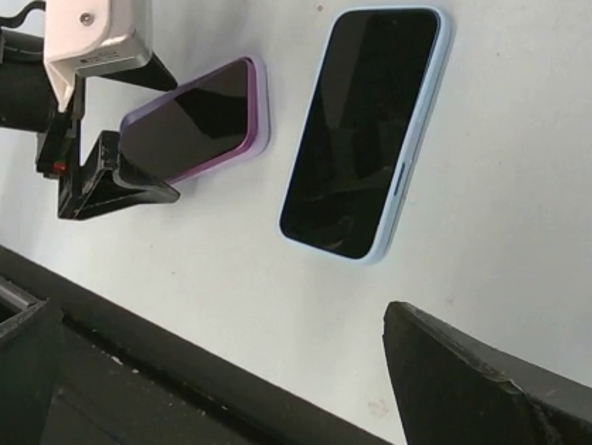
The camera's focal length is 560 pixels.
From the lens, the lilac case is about 0.38 m away.
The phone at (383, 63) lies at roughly 0.32 m from the camera.
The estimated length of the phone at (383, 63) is 0.15 m.
